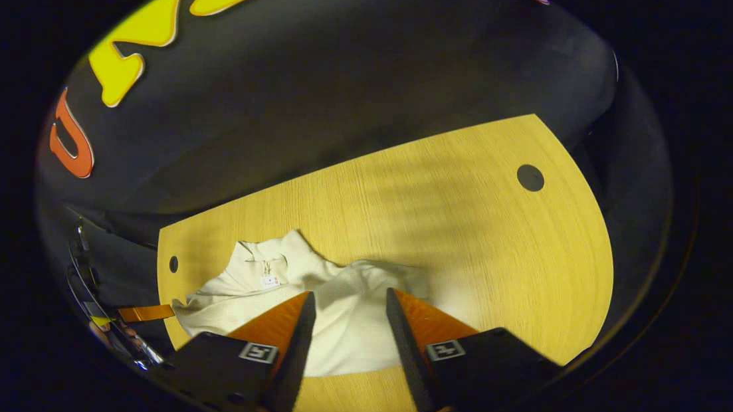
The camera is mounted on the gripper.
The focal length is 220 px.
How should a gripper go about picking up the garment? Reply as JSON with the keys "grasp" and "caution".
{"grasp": "Pinch a fold or an edge of the cloth between the fingers and lift slowly", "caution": "Avoid tugging hard, so that the fabric doesn't stretch or snag"}

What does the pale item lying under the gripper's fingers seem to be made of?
It seems to be made of soft fabric.

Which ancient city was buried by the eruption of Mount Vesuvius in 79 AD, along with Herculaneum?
Pompeii was buried along with Herculaneum in that eruption.

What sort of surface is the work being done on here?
It's a light, wood-grain tabletop with dark round spots near its ends.

How far does the worktop at (x=490, y=253) lie from the point of view of this shot?
~27.9 centimetres

